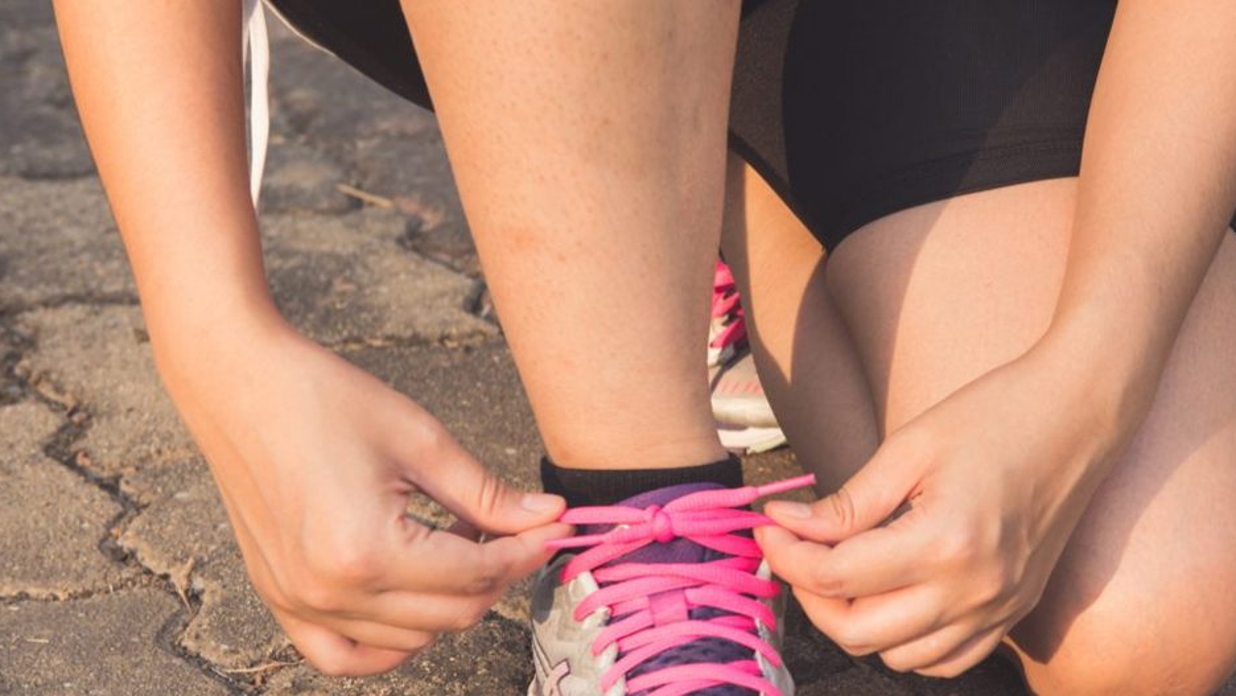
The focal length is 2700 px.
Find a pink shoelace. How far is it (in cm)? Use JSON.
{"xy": [674, 625], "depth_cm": 94.7}
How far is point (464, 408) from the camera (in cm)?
130.2
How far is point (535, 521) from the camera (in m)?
0.938
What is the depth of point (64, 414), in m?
1.298
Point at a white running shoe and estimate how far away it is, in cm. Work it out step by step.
Location: (737, 374)
Opposite edges: (715, 264), (753, 452)
Size in pixels = √((753 − 715)² + (452 − 264)²) = 192 px
Actual size ≈ 9.0 cm
Depth = focal length × actual size ÷ size in pixels = 2700 × 9.0 ÷ 192 = 126.6 cm
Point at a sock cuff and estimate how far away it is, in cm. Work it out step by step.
Location: (634, 481)
Opposite edges: (542, 486), (742, 473)
Size in pixels = √((742 − 542)² + (486 − 473)²) = 200 px
Actual size ≈ 7.2 cm
Depth = focal length × actual size ÷ size in pixels = 2700 × 7.2 ÷ 200 = 97.2 cm
